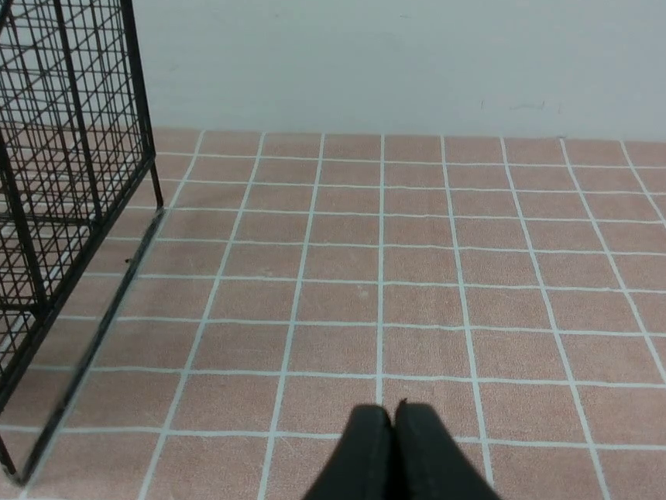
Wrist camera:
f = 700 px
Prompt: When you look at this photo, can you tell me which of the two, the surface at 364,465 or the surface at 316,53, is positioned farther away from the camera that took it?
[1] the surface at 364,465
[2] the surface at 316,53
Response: [2] the surface at 316,53

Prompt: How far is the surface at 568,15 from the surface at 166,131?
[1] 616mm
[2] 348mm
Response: [2] 348mm

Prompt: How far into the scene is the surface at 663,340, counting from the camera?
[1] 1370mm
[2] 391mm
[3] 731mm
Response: [2] 391mm

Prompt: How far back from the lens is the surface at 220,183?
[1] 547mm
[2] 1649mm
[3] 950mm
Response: [1] 547mm

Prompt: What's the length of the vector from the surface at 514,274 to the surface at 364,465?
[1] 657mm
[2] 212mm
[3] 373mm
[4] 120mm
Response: [3] 373mm

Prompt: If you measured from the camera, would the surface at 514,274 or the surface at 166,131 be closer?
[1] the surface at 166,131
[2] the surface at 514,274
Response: [2] the surface at 514,274

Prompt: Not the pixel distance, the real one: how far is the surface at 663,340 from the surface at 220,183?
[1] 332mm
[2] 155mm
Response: [1] 332mm

